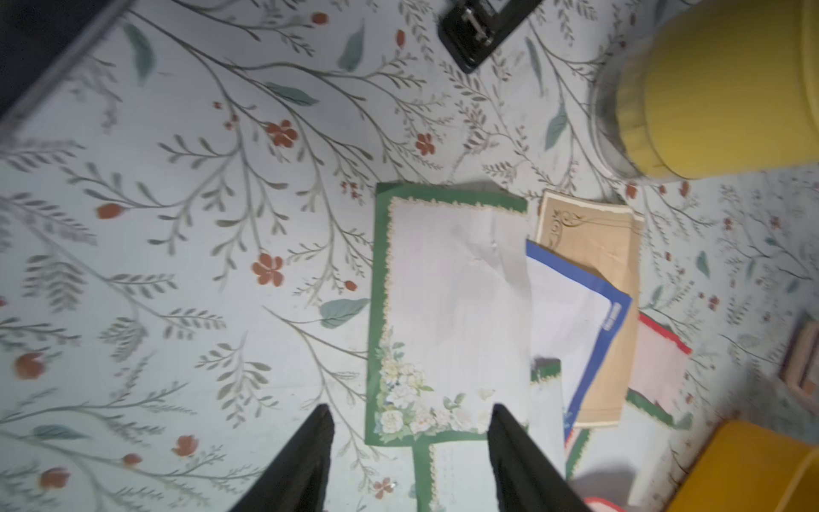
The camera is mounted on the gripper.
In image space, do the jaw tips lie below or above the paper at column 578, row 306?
below
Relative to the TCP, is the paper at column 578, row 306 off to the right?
yes
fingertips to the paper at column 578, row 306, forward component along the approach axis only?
approx. 12.7cm
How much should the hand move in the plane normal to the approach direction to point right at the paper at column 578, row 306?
13.7cm to the right; 5.1cm down
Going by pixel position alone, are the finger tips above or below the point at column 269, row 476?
above
